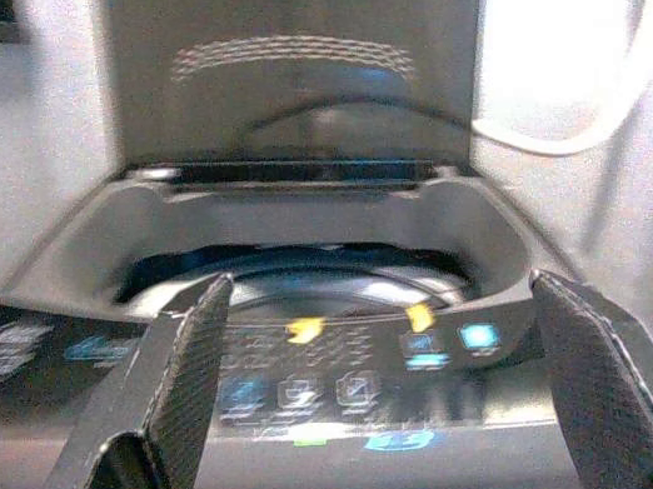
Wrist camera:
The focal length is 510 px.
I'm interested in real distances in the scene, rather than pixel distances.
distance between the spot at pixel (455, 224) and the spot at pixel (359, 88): 0.190 m
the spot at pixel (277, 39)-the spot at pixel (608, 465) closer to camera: The spot at pixel (608, 465)
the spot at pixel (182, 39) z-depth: 0.547 m
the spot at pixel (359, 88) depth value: 0.579 m
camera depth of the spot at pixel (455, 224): 0.574 m
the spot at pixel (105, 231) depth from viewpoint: 0.501 m
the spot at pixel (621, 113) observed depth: 0.740 m
